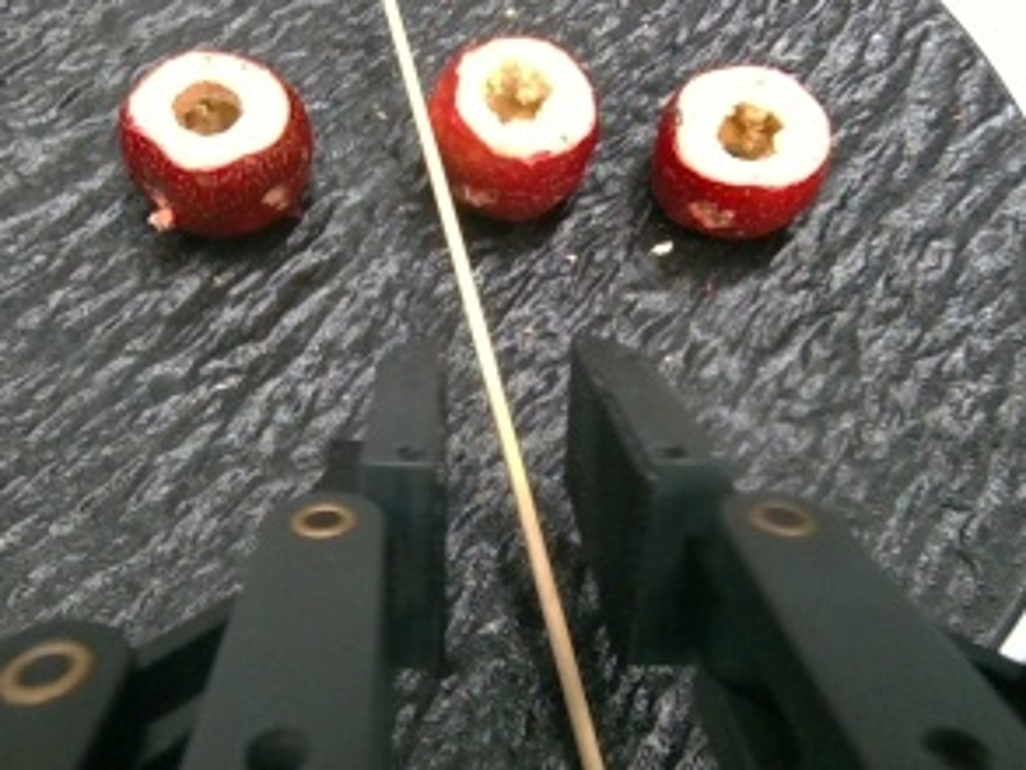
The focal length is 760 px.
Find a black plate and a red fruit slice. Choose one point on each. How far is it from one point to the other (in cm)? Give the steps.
Black plate: pixel (82, 383), depth ≈ 11.7 cm
Red fruit slice: pixel (215, 131), depth ≈ 12.5 cm
Offset across the image ≈ 4.5 cm
Depth offset = 12.5 - 11.7 = 0.8 cm
Distance = sqrt(offset across the image^2 + depth offset^2) = sqrt(4.5^2 + 0.8^2) = 4.6 cm
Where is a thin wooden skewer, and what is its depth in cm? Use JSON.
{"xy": [551, 610], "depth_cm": 10.4}
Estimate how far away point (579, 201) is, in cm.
14.2
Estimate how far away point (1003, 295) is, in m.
0.125
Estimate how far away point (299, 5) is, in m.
0.155
